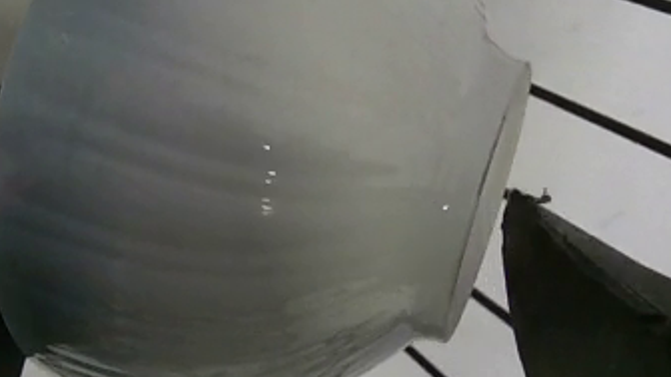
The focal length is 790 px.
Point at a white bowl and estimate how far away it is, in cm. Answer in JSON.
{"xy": [246, 124], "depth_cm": 9.2}
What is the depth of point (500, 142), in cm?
11.7
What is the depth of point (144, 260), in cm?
9.2
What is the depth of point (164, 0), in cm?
9.2
